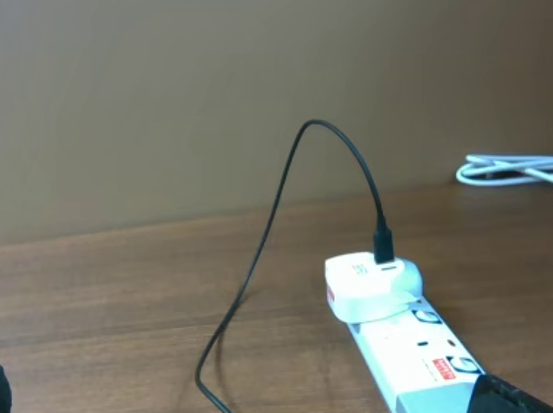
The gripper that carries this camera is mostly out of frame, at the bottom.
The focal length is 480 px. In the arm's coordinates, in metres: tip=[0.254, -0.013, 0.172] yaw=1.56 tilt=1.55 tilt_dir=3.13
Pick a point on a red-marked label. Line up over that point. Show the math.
Red-marked label: pixel (440, 363)
Going straight down, the gripper lands: below the image
Error right in the image ≈ 0.111 m
Error up in the image ≈ 0.169 m
Image right, in the arm's axes = (cos(yaw), sin(yaw)) = (cos(1.56), sin(1.56)) = (0.011, 1.000)
Image up, in the arm's axes = (-sin(yaw), cos(yaw)) = (-1.000, 0.011)
Move = error right × image right + error up × image up = 0.111 × (0.011, 1.000) + 0.169 × (-1.000, 0.011) = (-0.168, 0.113) m
Target = tip + move = (0.254, -0.013) + (-0.168, 0.113) = (0.086, 0.100) m
Length of the move = √((-0.168)² + 0.113²) = 0.202 m
Already lined up (within 0.02 m)? 0.202 ≥ 0.02, so no
